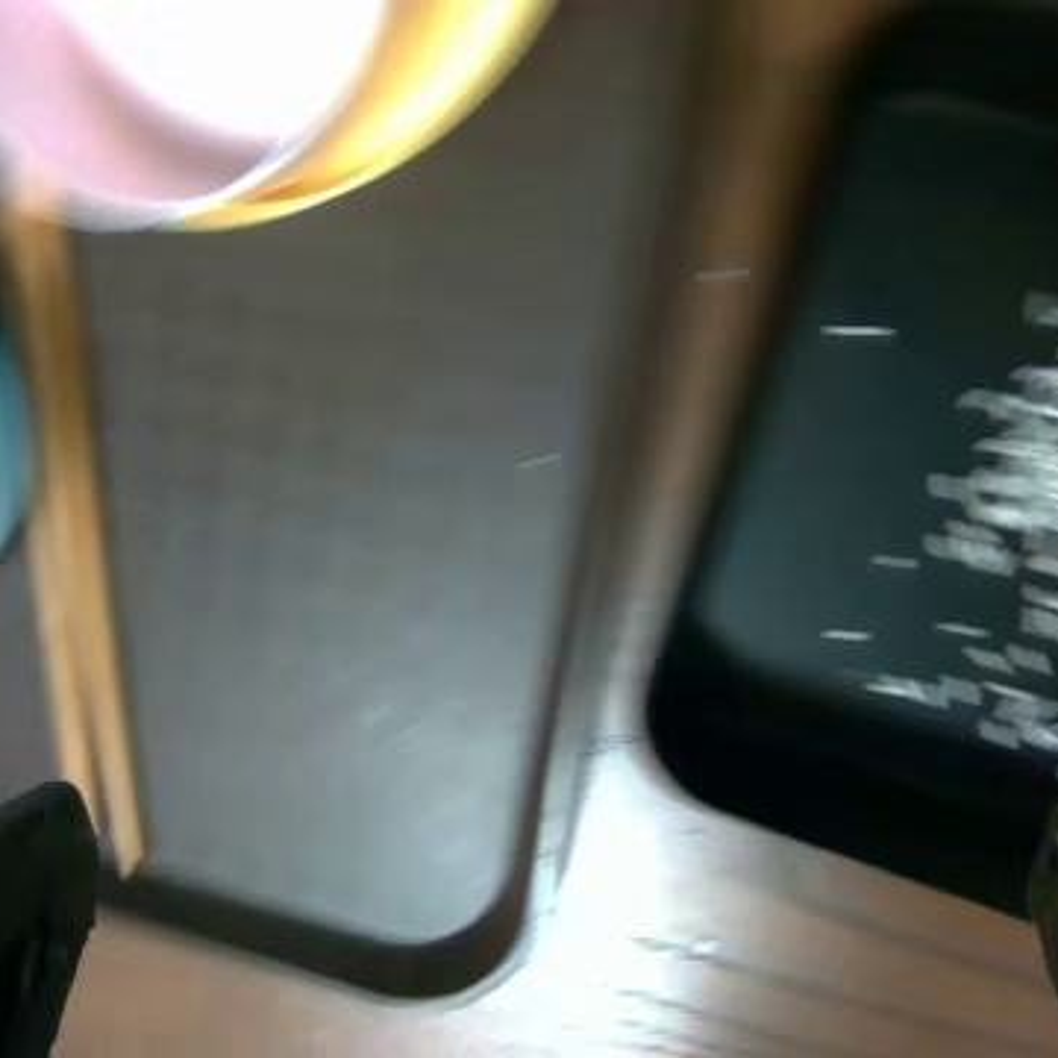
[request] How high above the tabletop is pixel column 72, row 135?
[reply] It's 3.0 cm up.
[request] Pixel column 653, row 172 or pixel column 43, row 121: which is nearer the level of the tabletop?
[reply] Pixel column 653, row 172 is lower.
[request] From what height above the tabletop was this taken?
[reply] The camera is at 25.5 cm.
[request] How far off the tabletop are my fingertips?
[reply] The drop is 16.9 cm.
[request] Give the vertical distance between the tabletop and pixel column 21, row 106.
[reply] It's 3.6 cm up.
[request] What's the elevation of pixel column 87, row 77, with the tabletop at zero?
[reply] Its height is 1.7 cm.
